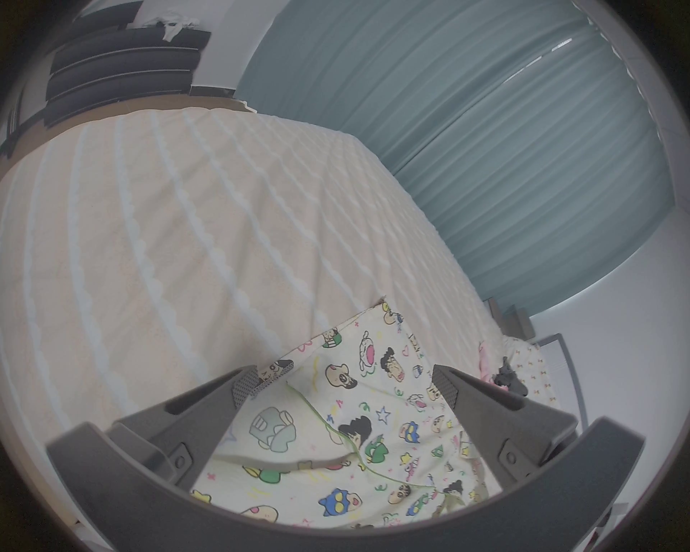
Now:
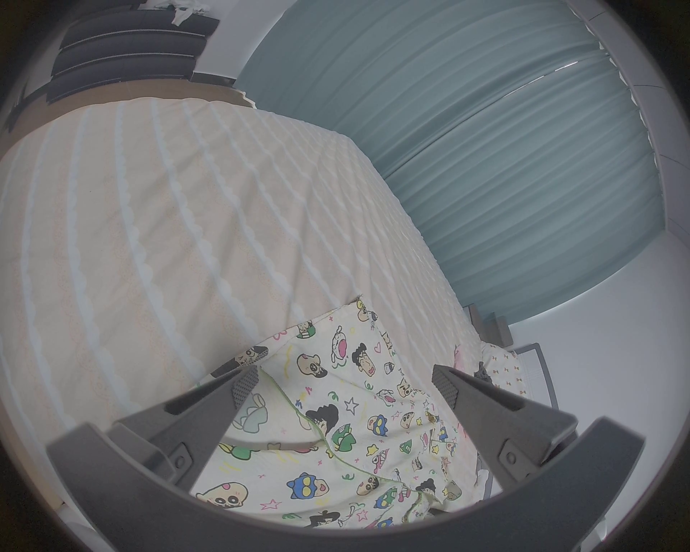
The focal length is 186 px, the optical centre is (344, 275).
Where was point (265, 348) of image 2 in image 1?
[290, 361]
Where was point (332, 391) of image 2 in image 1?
[363, 402]
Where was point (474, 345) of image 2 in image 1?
[497, 340]
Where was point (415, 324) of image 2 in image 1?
[440, 323]
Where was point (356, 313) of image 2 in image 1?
[382, 316]
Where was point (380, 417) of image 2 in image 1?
[411, 424]
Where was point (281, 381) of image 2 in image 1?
[309, 395]
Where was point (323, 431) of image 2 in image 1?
[357, 444]
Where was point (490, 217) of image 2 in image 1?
[504, 207]
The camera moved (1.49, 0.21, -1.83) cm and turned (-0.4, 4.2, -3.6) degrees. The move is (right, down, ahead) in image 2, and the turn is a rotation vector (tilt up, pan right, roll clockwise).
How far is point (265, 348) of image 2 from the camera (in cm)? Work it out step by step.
Match in image 1: (290, 361)
Lens distortion: too large to triangulate
Depth by eye ~ 20.6 cm
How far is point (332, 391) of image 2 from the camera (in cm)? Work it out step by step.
Match in image 1: (363, 402)
Lens distortion: too large to triangulate
Depth by eye ~ 23.6 cm
